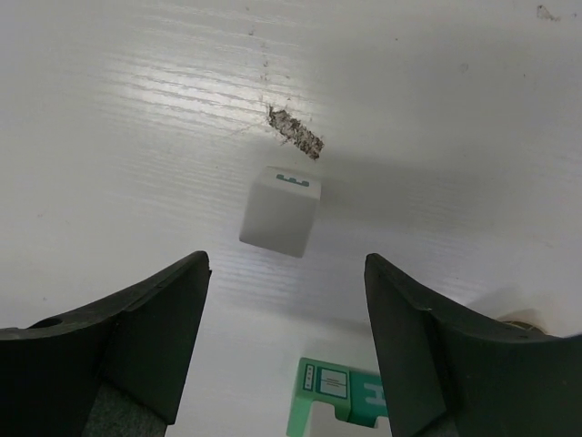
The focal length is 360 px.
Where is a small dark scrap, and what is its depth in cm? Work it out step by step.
Location: (287, 127)
Edges: (269, 110), (319, 154)
Apparent size = √((319 − 269)² + (154 − 110)²) = 67 px
Real size ≈ 3.1 cm
Depth = focal length × real size ÷ apparent size = 360 × 3.1 ÷ 67 = 16.7 cm
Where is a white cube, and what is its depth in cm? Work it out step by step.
Location: (284, 196)
Edges: (248, 200), (313, 218)
Apparent size = √((313 − 248)² + (218 − 200)²) = 67 px
Real size ≈ 3.0 cm
Depth = focal length × real size ÷ apparent size = 360 × 3.0 ÷ 67 = 16.1 cm
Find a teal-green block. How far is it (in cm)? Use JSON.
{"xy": [368, 401], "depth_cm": 18.9}
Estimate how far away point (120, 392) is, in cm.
7.7
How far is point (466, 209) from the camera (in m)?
0.174
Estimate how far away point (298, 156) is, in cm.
17.3
